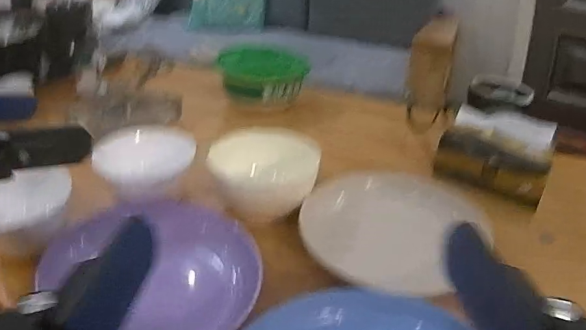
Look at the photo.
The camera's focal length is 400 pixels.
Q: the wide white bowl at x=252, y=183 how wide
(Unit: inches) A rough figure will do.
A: around 4in
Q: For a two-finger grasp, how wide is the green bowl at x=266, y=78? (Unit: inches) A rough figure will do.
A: around 6in
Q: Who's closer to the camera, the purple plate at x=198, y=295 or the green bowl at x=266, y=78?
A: the purple plate
